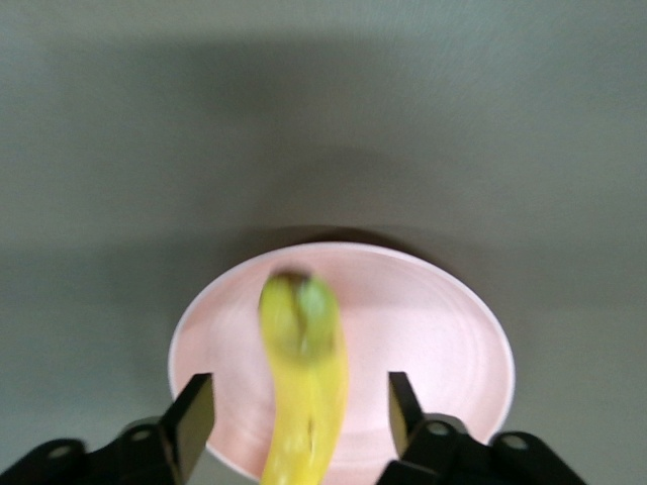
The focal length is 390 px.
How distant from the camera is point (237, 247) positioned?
222mm

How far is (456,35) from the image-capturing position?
170 mm

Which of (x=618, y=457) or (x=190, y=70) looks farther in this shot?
(x=618, y=457)

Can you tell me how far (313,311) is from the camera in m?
0.198

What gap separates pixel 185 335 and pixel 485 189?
185mm

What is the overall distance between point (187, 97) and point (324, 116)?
67mm

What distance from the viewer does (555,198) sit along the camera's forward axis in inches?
7.81

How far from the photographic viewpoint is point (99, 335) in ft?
0.847

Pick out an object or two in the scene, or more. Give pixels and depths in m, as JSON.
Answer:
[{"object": "banana", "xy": [302, 374], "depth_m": 0.204}, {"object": "pink plate", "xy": [435, 333], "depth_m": 0.227}]

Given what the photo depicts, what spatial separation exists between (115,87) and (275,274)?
121 millimetres

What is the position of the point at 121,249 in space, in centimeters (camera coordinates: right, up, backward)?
(-12.0, -0.3, -22.8)

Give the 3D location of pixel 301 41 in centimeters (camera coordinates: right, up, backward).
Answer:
(-1.1, 9.1, -17.5)

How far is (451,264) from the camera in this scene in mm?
218

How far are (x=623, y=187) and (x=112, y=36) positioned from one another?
25.7cm

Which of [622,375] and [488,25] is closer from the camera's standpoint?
[488,25]

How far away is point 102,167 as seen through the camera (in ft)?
0.679

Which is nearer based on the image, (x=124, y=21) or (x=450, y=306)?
(x=124, y=21)

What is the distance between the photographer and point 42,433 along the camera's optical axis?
305mm
